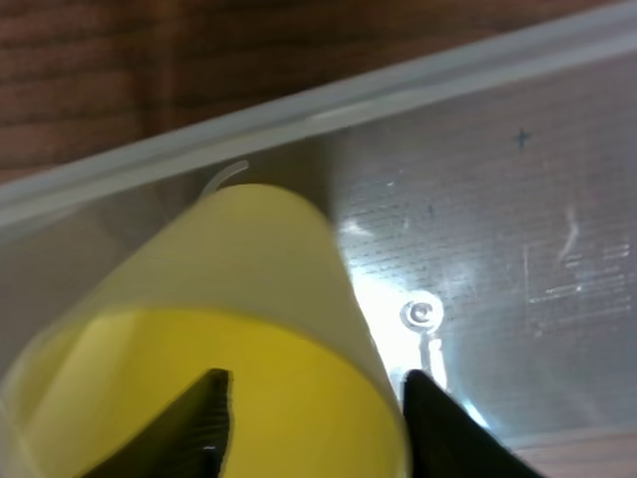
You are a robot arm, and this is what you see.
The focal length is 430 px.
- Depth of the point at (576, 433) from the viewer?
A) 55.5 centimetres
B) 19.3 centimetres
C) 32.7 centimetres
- B
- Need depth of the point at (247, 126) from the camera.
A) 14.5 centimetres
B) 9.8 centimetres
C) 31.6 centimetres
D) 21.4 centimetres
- A
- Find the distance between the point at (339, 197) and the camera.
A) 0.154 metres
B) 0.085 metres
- A
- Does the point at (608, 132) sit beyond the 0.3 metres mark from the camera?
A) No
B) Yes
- A
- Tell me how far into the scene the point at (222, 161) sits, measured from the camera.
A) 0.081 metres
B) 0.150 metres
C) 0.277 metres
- B
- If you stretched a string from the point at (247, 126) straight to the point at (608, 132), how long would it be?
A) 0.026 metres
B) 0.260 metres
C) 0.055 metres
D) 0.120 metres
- D
